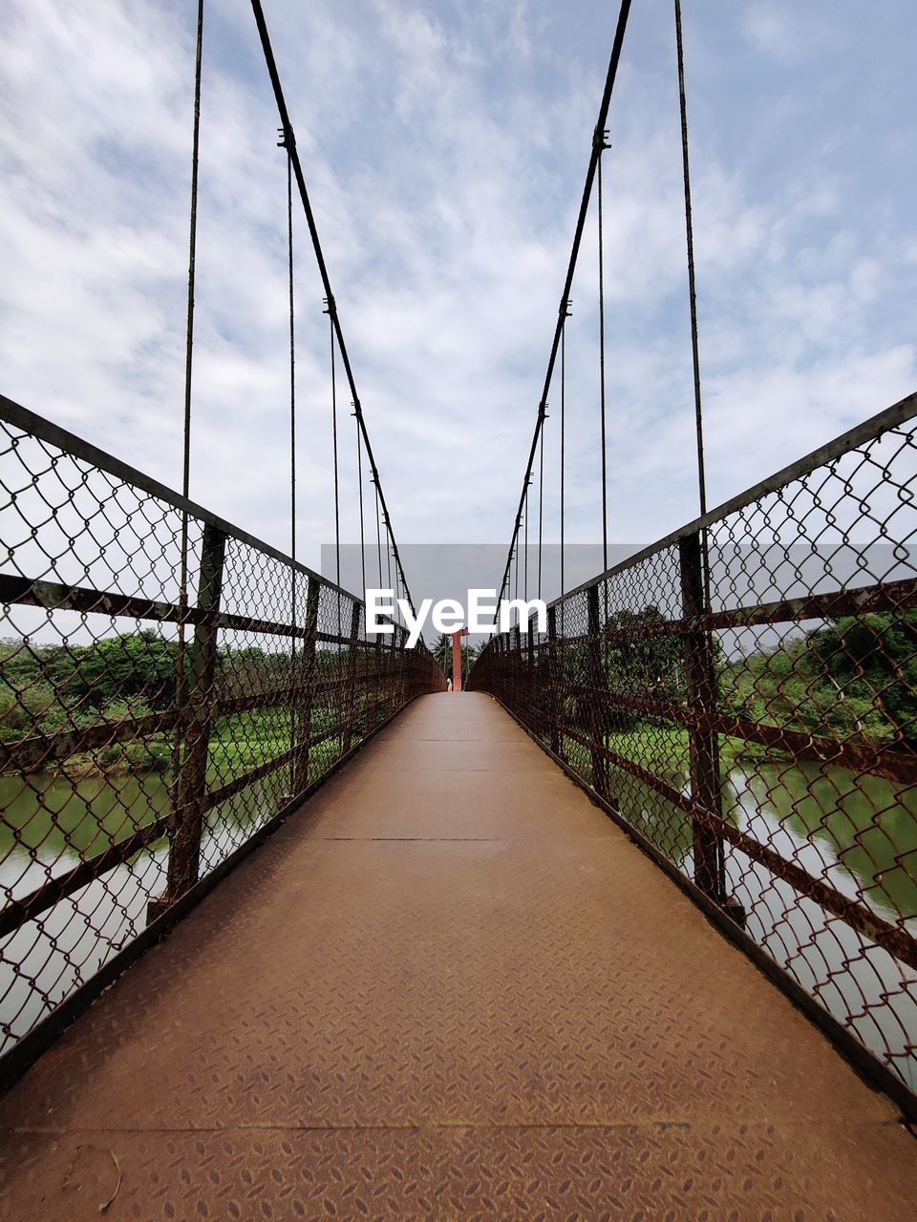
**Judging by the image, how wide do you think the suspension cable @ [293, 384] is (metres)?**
0.024 metres

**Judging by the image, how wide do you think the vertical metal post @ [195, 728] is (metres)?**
0.064 metres

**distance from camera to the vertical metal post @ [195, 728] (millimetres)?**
1886 millimetres

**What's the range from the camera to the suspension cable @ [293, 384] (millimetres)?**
3916 millimetres

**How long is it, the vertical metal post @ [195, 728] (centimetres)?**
112.1 centimetres

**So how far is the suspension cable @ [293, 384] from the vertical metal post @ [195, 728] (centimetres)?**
264.5 centimetres

